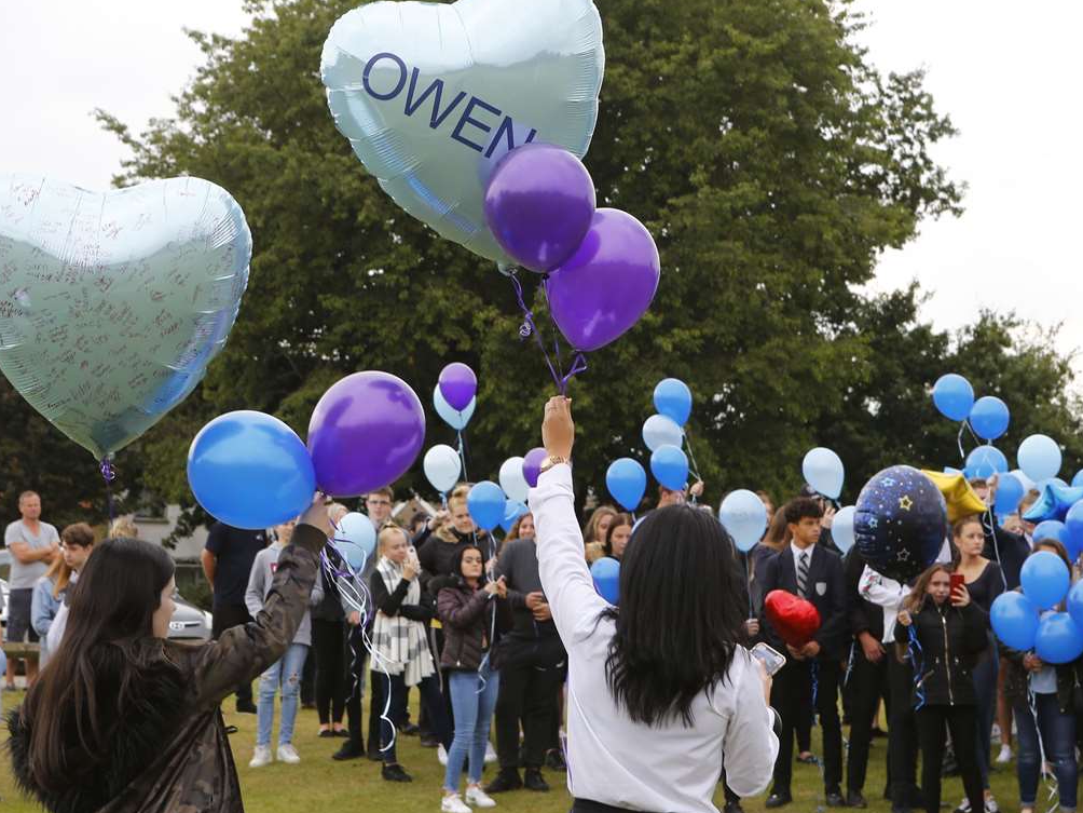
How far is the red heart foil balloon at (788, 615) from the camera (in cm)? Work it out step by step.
Edge pixels: (764, 618), (821, 618)
Actual size ≈ 16.8 cm
Size in pixels = 821 - 764 = 57 px
Focal length ≈ 1690 px
Distance from the camera = focal length * actual size / size in pixels = 1690 * 16.8 / 57 = 498.1 cm
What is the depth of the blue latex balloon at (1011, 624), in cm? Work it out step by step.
Edge pixels: (1015, 590), (1015, 651)
Actual size ≈ 32.7 cm
Size in pixels = 651 - 590 = 61 px
Distance from the camera = focal length * actual size / size in pixels = 1690 * 32.7 / 61 = 906.0 cm
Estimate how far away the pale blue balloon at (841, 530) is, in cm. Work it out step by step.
Edge pixels: (845, 506), (845, 555)
Actual size ≈ 32.7 cm
Size in pixels = 555 - 506 = 49 px
Distance from the camera = focal length * actual size / size in pixels = 1690 * 32.7 / 49 = 1127.8 cm
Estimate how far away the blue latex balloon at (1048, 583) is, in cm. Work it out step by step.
Edge pixels: (1043, 549), (1043, 610)
Actual size ≈ 32.9 cm
Size in pixels = 610 - 549 = 61 px
Distance from the camera = focal length * actual size / size in pixels = 1690 * 32.9 / 61 = 911.5 cm
